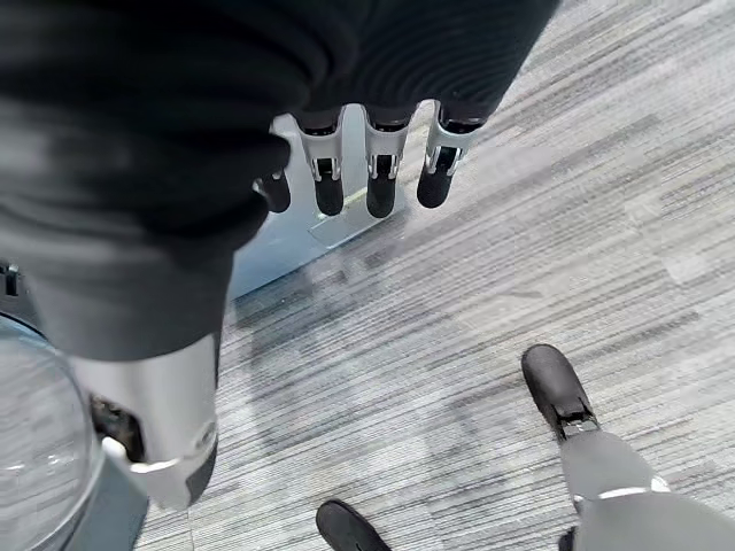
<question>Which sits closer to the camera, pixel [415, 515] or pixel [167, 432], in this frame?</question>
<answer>pixel [167, 432]</answer>
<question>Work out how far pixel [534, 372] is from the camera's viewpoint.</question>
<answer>0.524 m</answer>
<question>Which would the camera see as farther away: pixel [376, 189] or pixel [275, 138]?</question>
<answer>pixel [376, 189]</answer>
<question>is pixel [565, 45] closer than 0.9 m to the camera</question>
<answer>yes</answer>
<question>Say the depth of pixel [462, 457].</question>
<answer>0.551 m</answer>
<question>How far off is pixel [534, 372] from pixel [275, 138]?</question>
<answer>0.557 m</answer>
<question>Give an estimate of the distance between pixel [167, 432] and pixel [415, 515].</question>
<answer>0.601 m</answer>
